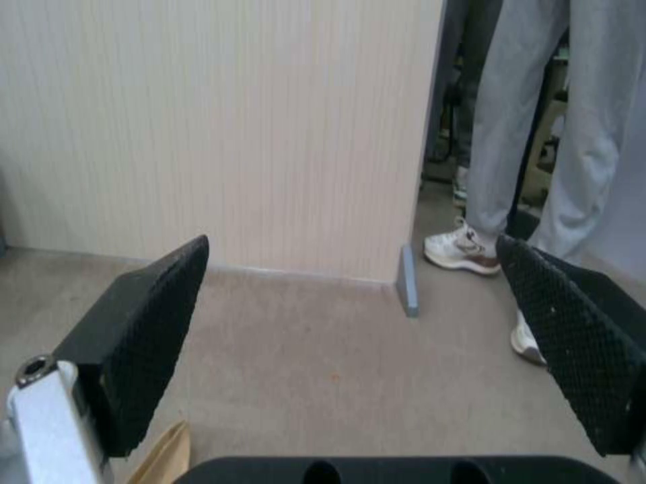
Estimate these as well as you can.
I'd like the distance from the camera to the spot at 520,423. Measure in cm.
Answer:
around 67.1cm
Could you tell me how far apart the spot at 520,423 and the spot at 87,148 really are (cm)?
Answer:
around 119.2cm
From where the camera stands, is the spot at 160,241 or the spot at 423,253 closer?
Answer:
the spot at 160,241
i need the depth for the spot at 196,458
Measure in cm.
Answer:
around 56.2cm
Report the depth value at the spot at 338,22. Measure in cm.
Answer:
around 79.1cm
